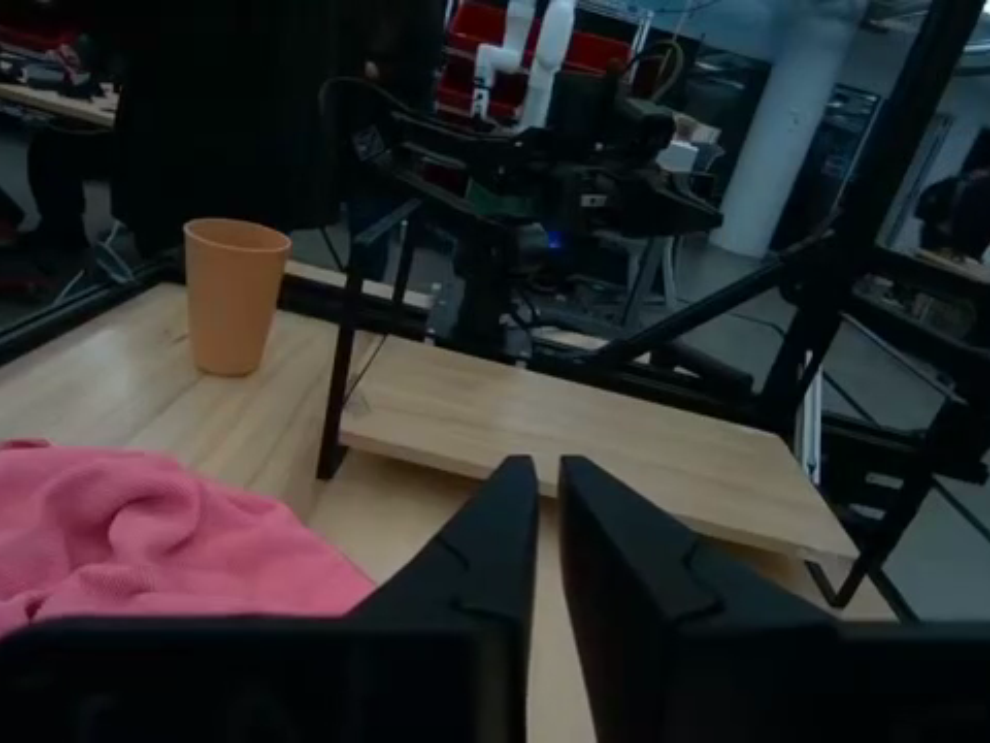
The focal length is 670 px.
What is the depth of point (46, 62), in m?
2.15
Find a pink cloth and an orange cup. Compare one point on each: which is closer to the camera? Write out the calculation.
Pink cloth: at (75, 529), depth ≈ 35.7 cm
Orange cup: at (236, 250), depth ≈ 53.5 cm
Comparison: 35.7 < 53.5
Closer: pink cloth
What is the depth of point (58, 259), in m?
2.44
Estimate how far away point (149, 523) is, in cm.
36.4
